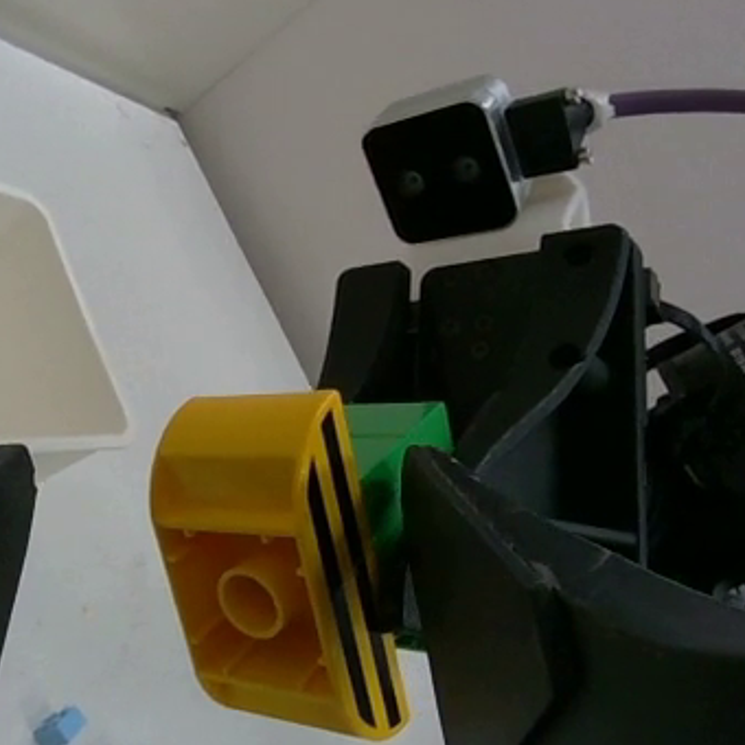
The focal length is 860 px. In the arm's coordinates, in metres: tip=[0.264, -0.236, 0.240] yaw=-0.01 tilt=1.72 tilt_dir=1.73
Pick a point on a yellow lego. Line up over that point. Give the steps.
Yellow lego: pixel (257, 579)
Where the gripper would land: (227, 464)
Offset right in the picture ~ 0.009 m
Offset up in the picture ~ -0.018 m
Picture right, in the arm's axes = (cos(yaw), sin(yaw)) = (cos(-0.01), sin(-0.01)) = (1.000, -0.010)
Picture up, in the arm's axes = (-sin(yaw), cos(yaw)) = (0.010, 1.000)
Move = offset right * picture right + offset up * picture up = 0.009 * (1.000, -0.010) + (-0.018) * (0.010, 1.000) = (0.009, -0.018) m
Goal = tip + move = (0.264, -0.236) + (0.009, -0.018) = (0.273, -0.254) m
Length of the move = sqrt(0.009**2 + (-0.018)**2) = 0.02012 m
Lined up already (within 0.02 m)? 0.02012 >= 0.02, so no
